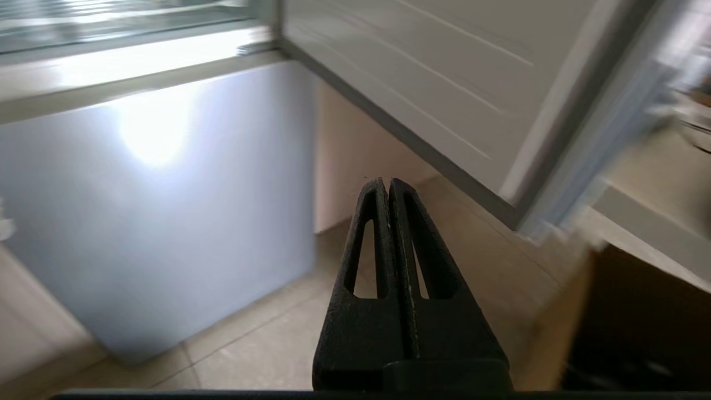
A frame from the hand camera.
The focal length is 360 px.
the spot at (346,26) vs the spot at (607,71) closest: The spot at (607,71).
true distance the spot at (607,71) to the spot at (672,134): 13.2 inches.
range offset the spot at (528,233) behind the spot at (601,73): 4.4 inches.
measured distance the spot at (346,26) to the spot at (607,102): 14.7 inches.
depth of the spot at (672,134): 20.0 inches.
